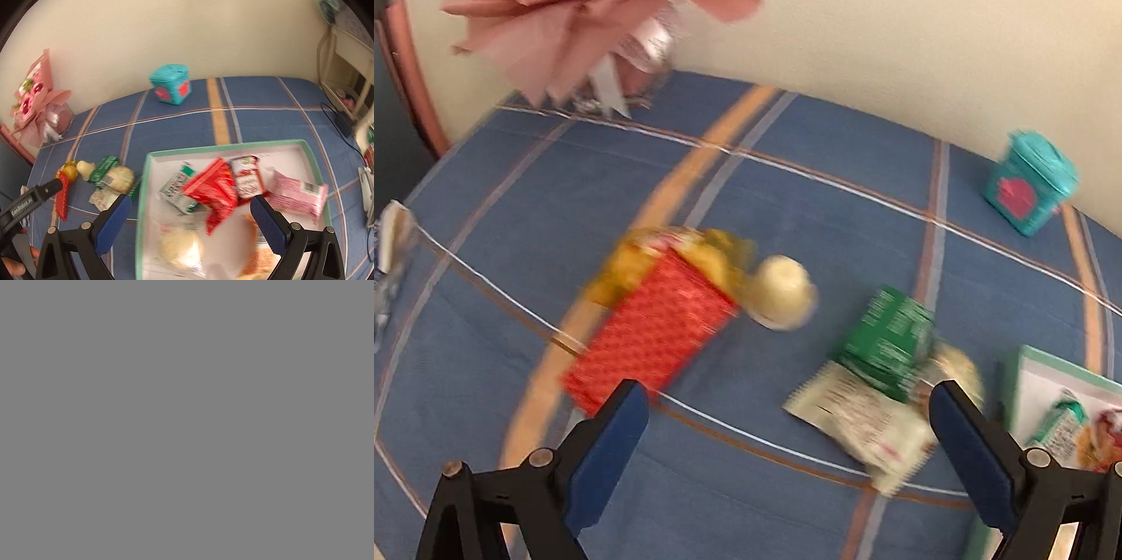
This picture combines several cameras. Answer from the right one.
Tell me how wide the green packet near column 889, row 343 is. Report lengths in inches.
1.9

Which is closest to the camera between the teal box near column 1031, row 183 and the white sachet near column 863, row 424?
white sachet

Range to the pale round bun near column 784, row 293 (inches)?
8.8

